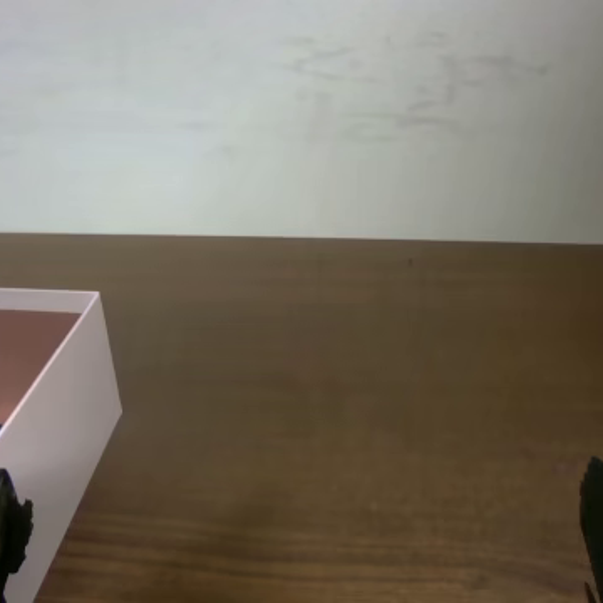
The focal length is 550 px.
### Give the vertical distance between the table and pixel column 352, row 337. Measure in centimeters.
It's 0.0 cm up.

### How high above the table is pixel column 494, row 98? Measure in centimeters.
It's 15.6 cm up.

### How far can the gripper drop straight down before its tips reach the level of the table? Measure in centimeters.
The drop is 17.0 cm.

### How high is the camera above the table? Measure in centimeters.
The camera is at 24.7 cm.

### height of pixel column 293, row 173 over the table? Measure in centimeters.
It's 7.4 cm up.

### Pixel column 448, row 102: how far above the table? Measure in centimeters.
It's 15.1 cm up.

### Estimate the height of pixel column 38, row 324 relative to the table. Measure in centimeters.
Its height is 6.6 cm.

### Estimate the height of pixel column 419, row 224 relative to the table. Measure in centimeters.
Its height is 1.9 cm.

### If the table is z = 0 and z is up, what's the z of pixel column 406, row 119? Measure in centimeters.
Its height is 13.4 cm.

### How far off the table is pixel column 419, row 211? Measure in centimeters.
Its height is 3.4 cm.

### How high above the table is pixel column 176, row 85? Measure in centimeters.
It's 16.3 cm up.

